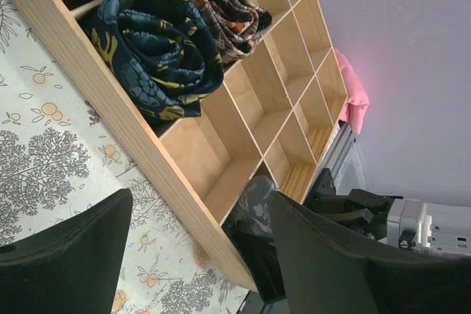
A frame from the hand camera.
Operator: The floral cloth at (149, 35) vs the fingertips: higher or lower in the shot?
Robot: higher
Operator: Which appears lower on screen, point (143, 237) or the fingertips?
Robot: point (143, 237)
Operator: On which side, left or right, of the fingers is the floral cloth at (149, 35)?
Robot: left
